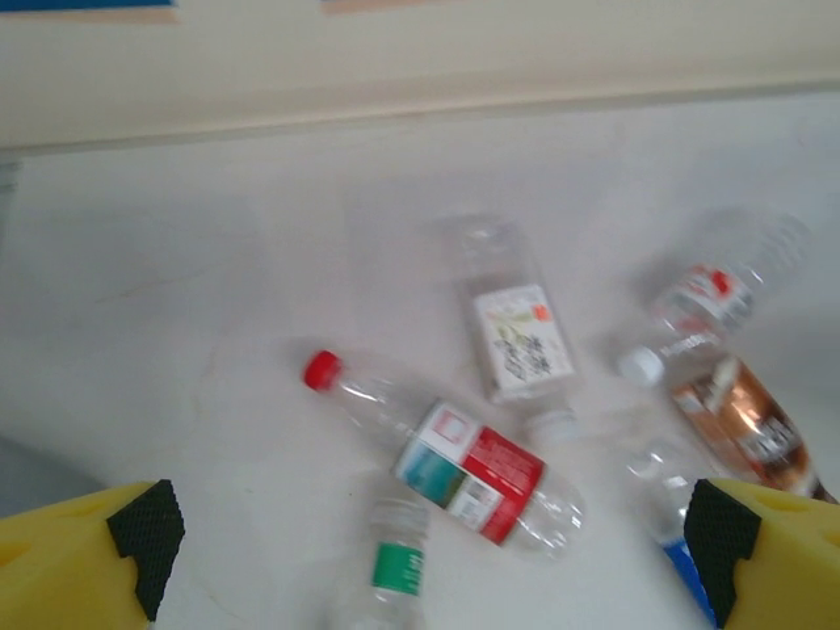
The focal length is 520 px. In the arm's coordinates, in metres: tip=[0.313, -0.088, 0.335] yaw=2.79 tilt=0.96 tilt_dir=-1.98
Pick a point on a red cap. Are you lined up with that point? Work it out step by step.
Red cap: at (324, 366)
Where the gripper would land if lowered straight down: (397, 574)
Offset right in the picture ≈ -0.059 m
Offset up in the picture ≈ 0.143 m
Picture right, in the arm's axes = (cos(yaw), sin(yaw)) = (cos(2.79), sin(2.79)) = (-0.939, 0.344)
Picture up, in the arm's axes = (-sin(yaw), cos(yaw)) = (-0.344, -0.939)
Move = offset right × picture right + offset up × picture up = -0.059 × (-0.939, 0.344) + 0.143 × (-0.344, -0.939) = (0.006, -0.155) m
New position = tip + move = (0.313, -0.088) + (0.006, -0.155) = (0.319, -0.243) m
Length of the move = √(0.006² + (-0.155)²) = 0.155 m
Lined up (within 0.02 m)? 0.155 ≥ 0.02, so no
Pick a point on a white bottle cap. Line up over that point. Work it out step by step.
White bottle cap: at (639, 366)
Where the gripper would land if lowered straight down: (397, 574)
Offset right in the picture ≈ 0.190 m
Offset up in the picture ≈ 0.147 m
Picture right, in the arm's axes = (cos(yaw), sin(yaw)) = (cos(2.79), sin(2.79)) = (-0.939, 0.344)
Picture up, in the arm's axes = (-sin(yaw), cos(yaw)) = (-0.344, -0.939)
Move = offset right × picture right + offset up × picture up = 0.190 × (-0.939, 0.344) + 0.147 × (-0.344, -0.939) = (-0.229, -0.073) m
New position = tip + move = (0.313, -0.088) + (-0.229, -0.073) = (0.084, -0.161) m
Length of the move = √((-0.229)² + (-0.073)²) = 0.240 m
Already lined up (within 0.02 m)? 0.240 ≥ 0.02, so no
